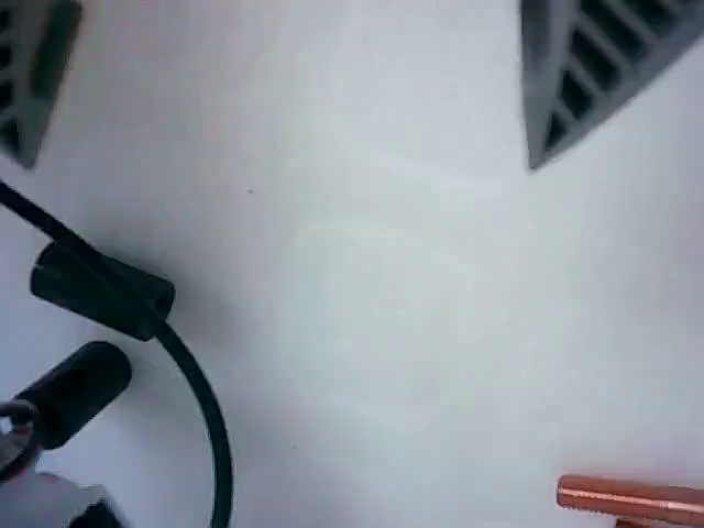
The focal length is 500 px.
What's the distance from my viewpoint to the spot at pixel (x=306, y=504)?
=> 22.1cm
